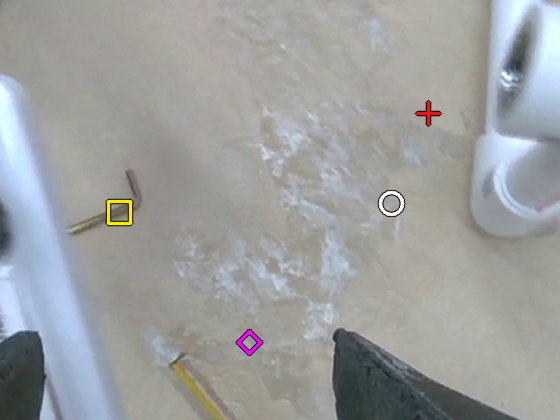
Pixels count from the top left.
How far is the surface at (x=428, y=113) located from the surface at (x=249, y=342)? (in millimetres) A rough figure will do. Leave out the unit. 156
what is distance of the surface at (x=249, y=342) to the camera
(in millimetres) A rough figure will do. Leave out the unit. 329
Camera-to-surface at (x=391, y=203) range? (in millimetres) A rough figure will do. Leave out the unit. 347
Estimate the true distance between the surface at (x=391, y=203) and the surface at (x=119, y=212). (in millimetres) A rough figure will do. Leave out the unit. 146
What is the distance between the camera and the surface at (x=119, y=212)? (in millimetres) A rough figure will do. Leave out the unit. 346
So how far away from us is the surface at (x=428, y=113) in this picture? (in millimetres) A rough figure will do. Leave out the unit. 359
